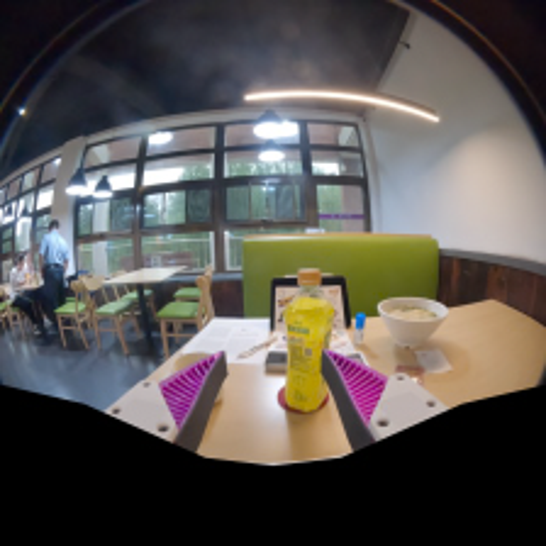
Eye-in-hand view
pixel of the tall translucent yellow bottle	[308, 347]
